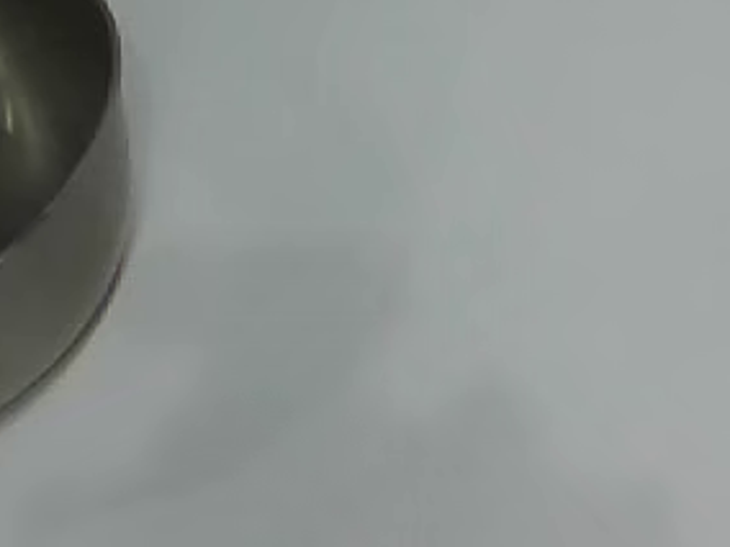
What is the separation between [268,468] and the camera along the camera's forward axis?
0.351 m

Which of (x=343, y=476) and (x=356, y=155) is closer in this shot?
(x=343, y=476)

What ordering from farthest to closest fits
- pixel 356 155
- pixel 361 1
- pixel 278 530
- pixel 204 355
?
pixel 361 1
pixel 356 155
pixel 204 355
pixel 278 530

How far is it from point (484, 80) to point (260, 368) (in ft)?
0.457

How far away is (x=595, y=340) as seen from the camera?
1.191 feet

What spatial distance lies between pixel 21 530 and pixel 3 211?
0.419 feet

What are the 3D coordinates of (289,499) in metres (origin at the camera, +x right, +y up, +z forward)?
(-0.019, -0.058, 0.343)

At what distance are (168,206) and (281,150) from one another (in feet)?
0.134

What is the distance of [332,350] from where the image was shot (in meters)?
0.377

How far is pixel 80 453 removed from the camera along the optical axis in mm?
366

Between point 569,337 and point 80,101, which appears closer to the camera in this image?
point 569,337

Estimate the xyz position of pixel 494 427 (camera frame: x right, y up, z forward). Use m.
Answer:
(0.034, -0.041, 0.348)

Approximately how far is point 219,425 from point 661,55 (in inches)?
7.91

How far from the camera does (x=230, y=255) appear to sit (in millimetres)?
411

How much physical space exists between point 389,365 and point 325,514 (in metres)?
0.050

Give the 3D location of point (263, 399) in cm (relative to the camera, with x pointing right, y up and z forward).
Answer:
(-2.7, -3.5, 36.8)

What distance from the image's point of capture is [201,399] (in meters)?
0.372

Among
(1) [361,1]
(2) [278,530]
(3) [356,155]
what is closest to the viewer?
(2) [278,530]

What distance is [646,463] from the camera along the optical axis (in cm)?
33.1

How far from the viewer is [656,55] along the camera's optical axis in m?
0.448

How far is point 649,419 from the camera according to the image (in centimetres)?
34.1

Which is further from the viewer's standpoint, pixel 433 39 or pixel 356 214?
pixel 433 39

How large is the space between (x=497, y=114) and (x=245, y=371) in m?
0.127
